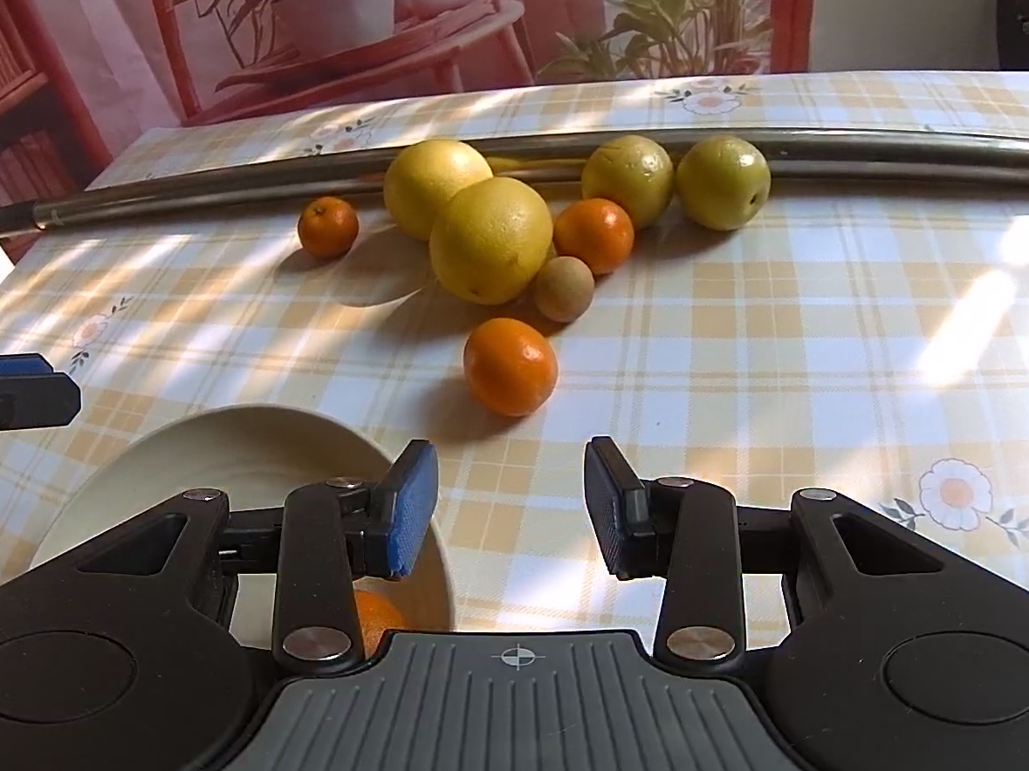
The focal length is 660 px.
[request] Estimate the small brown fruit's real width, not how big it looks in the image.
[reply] The small brown fruit is approximately 0.030 m in width.
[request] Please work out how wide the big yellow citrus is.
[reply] The width of the big yellow citrus is 0.051 m.
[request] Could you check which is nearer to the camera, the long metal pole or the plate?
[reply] For the long metal pole versus the plate, closer to the camera is the plate.
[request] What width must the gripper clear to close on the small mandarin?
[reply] The breadth of the small mandarin is about 0.035 m.
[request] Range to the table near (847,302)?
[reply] The distance from the camera to the table is 0.262 m.
